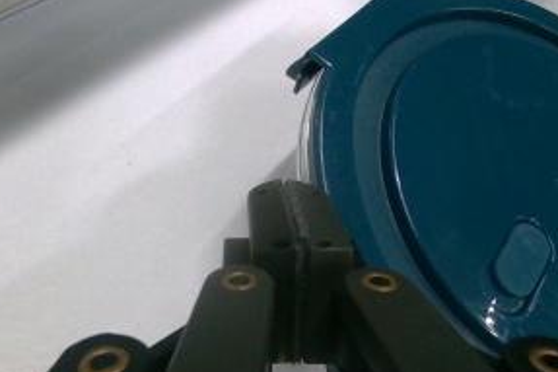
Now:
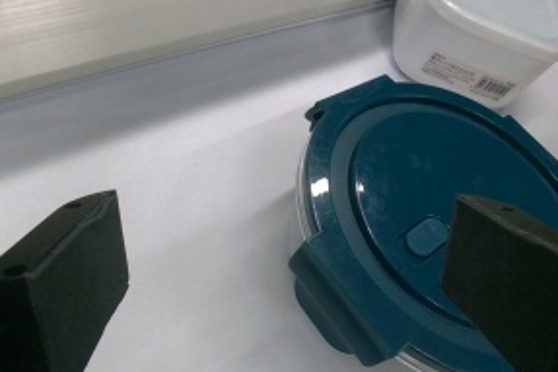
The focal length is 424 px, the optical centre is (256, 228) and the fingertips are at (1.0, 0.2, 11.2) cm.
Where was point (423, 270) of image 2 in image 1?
[530, 325]
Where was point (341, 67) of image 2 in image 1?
out of view
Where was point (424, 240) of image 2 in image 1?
[521, 268]
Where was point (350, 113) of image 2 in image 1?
[367, 58]
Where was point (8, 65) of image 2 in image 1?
out of view
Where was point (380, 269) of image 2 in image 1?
[463, 330]
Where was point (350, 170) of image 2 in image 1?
[384, 151]
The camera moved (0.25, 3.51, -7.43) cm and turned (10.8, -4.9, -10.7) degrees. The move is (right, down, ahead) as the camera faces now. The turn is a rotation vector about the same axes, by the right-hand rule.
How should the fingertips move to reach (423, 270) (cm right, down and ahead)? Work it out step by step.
Same point in image 1: (530, 325)
Lens distortion: small
Corrected for the turn = (530, 325) rotated by (-10.8, 4.9, 10.7) degrees = (575, 485)
Parallax in y = 485 - 270 = 215 px
Pixels from centre = 485 - 228 = 257 px
Depth = (focal length × move down - pixels from centre × move ahead) / parallax = (424 × 3.51 - 257 × (-7.43)) / 215 = (1488.24 - (-1909.51)) / 215 = 3397.75 / 215 = 15.8 cm
Right of the camera = (x - centre x) × depth / focal length = (423 - 256) × 15.8 / 424 = 6.2 cm
Down from the camera = (y - centre y) × depth / focal length = (270 - 228) × 15.8 / 424 = 1.6 cm
Offset = (right, down, depth) - fingertips = (6.2, 1.6, 15.8) - (1.0, 0.2, 11.2) = (5.2, 1.4, 4.6) cm
Between the fingers? no
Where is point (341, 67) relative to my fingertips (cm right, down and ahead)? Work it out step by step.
Same point in image 1: out of view, so can't triangulate
Depth by eye ≈ 32.0 cm
Right of the camera = (x - centre x) × depth / focal length = (341 - 256) × 32.0 / 424 = 6.4 cm
Down from the camera = (y - centre y) × depth / focal length = (67 - 228) × 32.0 / 424 = -12.2 cm
Offset = (right, down, depth) - fingertips = (6.4, -12.2, 32.0) - (1.0, 0.2, 11.2) = (5.4, -12.4, 20.8) cm
Between the fingers? no
